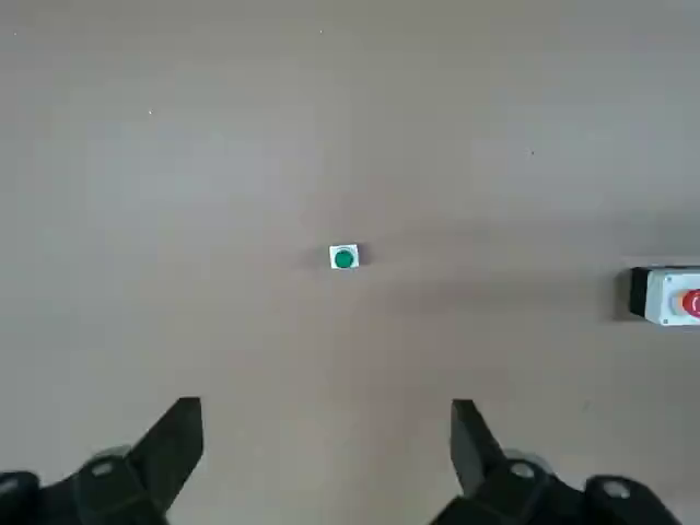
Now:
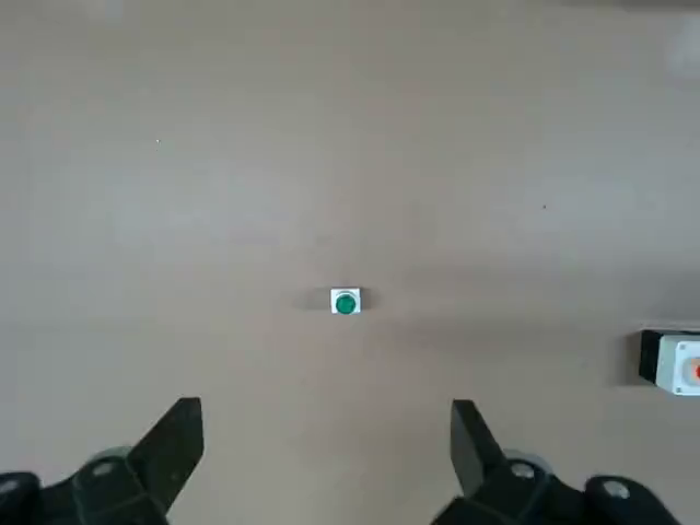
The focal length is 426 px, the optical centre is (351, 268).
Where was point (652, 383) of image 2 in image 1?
[641, 317]
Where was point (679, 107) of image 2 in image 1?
[665, 42]
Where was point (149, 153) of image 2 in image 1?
[142, 126]
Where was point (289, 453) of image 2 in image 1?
[301, 404]
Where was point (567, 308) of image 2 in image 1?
[558, 251]
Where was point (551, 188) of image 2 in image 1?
[539, 134]
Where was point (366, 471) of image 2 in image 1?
[374, 416]
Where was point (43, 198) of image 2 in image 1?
[44, 177]
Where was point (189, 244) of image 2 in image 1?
[190, 212]
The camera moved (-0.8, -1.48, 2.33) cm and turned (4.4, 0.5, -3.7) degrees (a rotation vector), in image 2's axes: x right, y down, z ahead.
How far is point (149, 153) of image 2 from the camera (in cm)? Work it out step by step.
Same point in image 1: (142, 126)
Lens distortion: small
With the camera's turn undone = (142, 126) rotated by (-4.4, -0.5, 3.7) degrees = (151, 148)
Shift in y = 148 − 153 = -5 px, too small to triangulate
Estimated depth ≈ 56.9 cm
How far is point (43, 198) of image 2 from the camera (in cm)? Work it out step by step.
Same point in image 1: (44, 177)
Lens distortion: small
With the camera's turn undone = (44, 177) rotated by (-4.4, -0.5, 3.7) degrees = (48, 191)
Shift in y = 191 − 198 = -7 px, too small to triangulate
Estimated depth ≈ 57.2 cm
